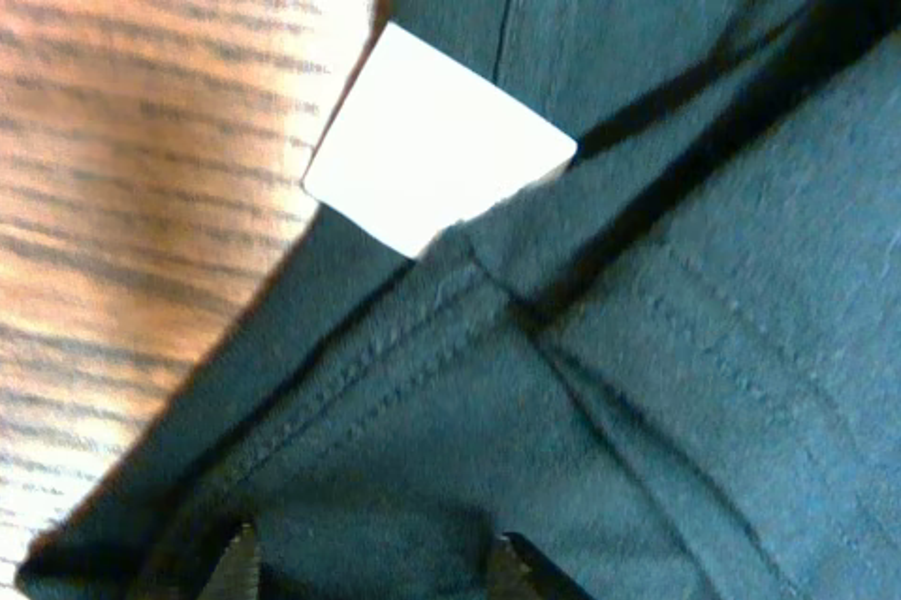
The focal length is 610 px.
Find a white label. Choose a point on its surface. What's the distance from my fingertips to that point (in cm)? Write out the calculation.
Where the fingertips would meet: pixel (370, 556), depth ≈ 9.5 cm
White label: pixel (435, 147), depth ≈ 9.3 cm
Forward = object depth - fingertip depth = 9.3 - 9.5 = -0.2 cm
Right of the fingertips ≈ 1.0 cm
Down from the fingertips ≈ -6.3 cm
Straight-line distance = sqrt(forward^2 + right^2 + down^2) = sqrt((-0.2)^2 + 1.0^2 + (-6.3)^2) = 6.4 cm
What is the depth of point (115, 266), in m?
0.093
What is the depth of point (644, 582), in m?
0.115
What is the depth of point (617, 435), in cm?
10.5
